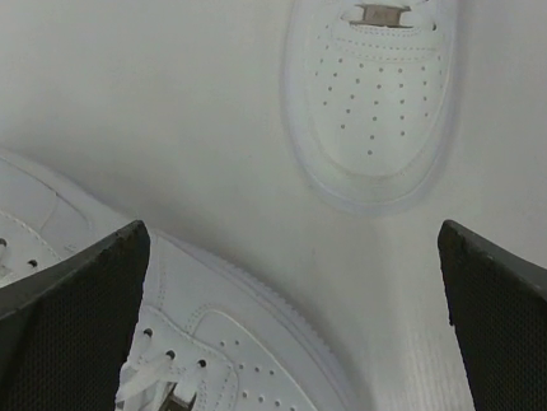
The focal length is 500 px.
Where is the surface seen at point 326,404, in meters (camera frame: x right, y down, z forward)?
(0.023, 0.087, 0.223)

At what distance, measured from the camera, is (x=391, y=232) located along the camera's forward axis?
27.6 cm

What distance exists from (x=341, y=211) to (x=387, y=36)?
100mm

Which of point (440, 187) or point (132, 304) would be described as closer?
point (132, 304)

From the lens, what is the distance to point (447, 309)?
0.26m

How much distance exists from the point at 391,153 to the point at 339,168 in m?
0.03

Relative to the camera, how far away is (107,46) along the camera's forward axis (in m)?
0.33

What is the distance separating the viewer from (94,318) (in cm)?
11.3

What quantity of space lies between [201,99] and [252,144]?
45 mm

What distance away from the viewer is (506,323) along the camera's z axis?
10.1cm

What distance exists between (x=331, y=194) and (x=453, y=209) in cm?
7.3

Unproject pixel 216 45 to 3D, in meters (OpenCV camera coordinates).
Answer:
(-0.036, -0.104, 0.316)

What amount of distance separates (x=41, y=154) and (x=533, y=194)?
294 mm

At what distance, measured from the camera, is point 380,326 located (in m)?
0.27

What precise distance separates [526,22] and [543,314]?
0.27 metres

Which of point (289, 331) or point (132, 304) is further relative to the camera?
point (289, 331)

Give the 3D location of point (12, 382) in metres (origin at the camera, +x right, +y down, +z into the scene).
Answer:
(-0.041, 0.028, 0.083)

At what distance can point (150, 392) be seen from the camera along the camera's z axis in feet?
0.67

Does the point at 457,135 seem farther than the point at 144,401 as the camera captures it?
Yes

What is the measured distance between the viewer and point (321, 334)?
26.8cm

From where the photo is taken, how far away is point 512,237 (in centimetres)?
26.7

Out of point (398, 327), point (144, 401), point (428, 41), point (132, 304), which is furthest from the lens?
point (398, 327)

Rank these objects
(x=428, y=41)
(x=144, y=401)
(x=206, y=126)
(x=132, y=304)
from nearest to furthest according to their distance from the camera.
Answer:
(x=132, y=304) → (x=144, y=401) → (x=428, y=41) → (x=206, y=126)
